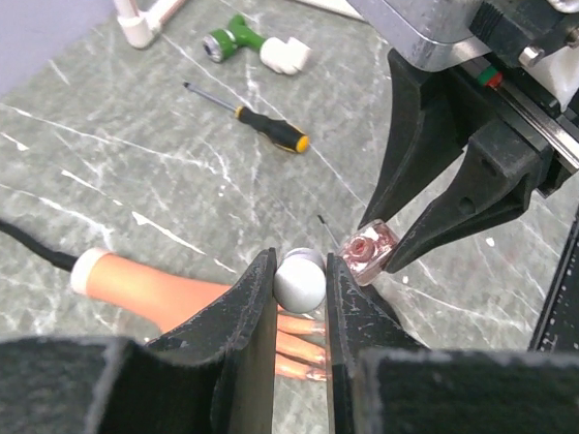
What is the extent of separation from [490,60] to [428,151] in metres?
0.07

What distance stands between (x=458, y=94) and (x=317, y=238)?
32.1cm

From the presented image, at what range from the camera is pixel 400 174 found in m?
0.21

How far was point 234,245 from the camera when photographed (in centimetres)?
48.9

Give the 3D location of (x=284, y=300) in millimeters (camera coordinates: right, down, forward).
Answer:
(-1, 23, 126)

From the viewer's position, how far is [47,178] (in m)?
0.55

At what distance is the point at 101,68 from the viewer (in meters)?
0.63

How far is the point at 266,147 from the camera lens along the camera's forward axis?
551 mm

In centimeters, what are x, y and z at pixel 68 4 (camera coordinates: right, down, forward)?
(-30.4, -29.4, 63.3)

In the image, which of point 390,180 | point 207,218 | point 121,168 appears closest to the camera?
point 390,180

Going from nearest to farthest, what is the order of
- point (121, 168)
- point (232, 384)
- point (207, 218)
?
point (232, 384) → point (207, 218) → point (121, 168)

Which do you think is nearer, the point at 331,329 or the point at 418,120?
the point at 331,329

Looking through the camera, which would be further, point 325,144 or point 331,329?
point 325,144

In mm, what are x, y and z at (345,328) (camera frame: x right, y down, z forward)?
(11, 21, 84)

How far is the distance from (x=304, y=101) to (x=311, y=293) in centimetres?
49.2

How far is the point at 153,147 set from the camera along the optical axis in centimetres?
56.1

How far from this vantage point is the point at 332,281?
0.11 metres

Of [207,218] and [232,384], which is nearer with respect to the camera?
[232,384]

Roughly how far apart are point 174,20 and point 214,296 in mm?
456

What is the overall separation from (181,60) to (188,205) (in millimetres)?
240

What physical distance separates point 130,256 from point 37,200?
14.1cm

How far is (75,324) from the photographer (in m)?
0.46

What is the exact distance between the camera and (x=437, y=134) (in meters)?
0.20
